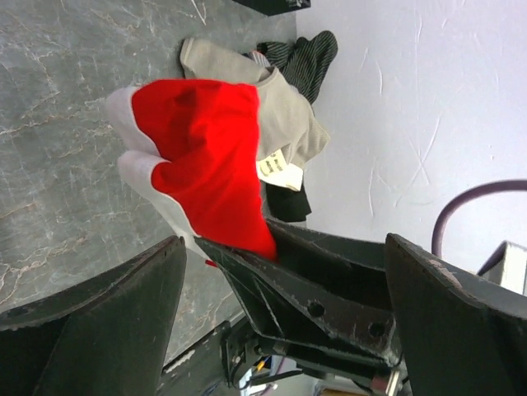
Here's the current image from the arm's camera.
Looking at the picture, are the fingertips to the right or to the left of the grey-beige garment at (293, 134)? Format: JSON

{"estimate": "left"}

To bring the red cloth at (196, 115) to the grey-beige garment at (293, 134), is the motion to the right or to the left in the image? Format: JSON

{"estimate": "right"}

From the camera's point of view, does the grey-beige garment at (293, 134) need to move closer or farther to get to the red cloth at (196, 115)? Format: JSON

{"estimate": "closer"}

